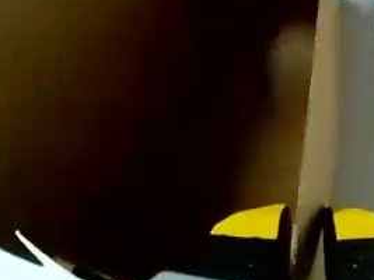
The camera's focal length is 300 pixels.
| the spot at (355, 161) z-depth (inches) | 6.4 |
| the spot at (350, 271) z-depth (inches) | 2.6 |
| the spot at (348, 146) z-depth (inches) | 6.7 |
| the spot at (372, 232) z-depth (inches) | 3.1 |
